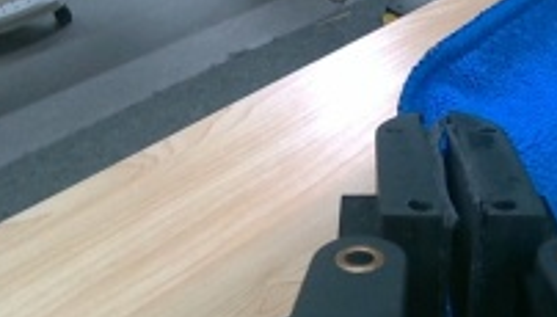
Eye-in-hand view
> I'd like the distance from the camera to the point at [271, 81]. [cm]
The camera is 153.4 cm from the point at [271, 81].
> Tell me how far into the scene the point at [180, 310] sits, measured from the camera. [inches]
14.6 in.
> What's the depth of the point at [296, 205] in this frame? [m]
Close to 0.413 m.
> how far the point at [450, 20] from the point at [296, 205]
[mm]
It's about 262 mm.
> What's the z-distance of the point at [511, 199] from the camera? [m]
0.077 m from the camera.
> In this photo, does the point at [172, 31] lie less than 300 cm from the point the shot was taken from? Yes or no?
Yes
